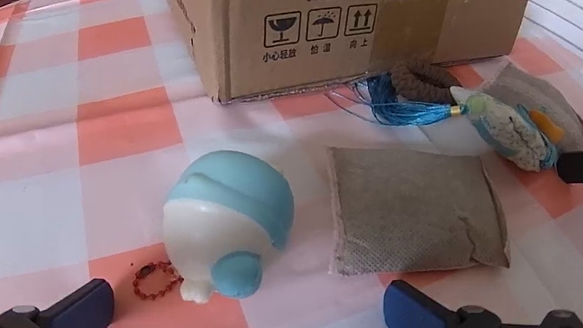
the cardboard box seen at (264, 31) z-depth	200 millimetres.
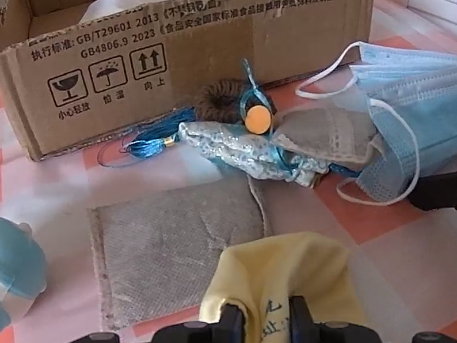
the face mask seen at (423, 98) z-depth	214 millimetres.
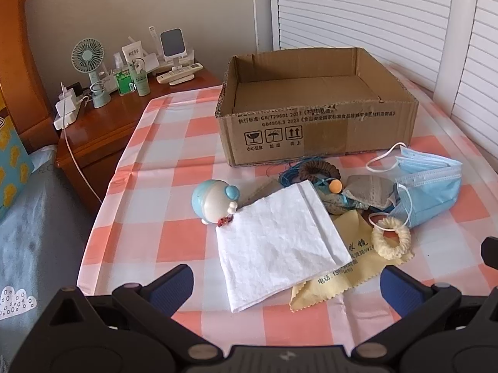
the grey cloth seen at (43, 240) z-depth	408 millimetres.
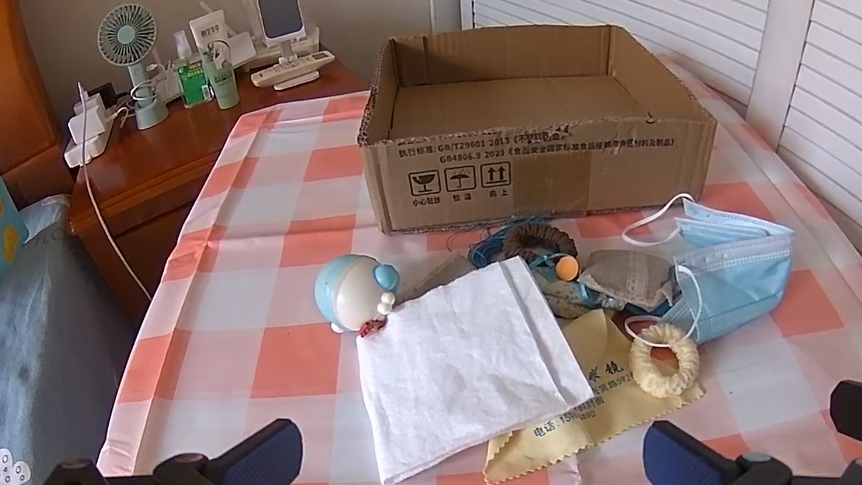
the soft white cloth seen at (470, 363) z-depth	269 millimetres.
